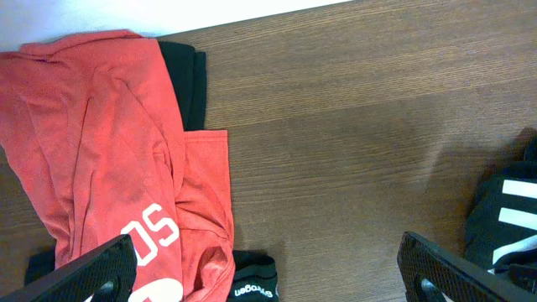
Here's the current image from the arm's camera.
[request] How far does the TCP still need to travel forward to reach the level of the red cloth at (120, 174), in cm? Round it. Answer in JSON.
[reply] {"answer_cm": 22}
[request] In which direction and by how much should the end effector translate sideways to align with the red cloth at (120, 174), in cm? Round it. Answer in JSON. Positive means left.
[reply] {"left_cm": 18}
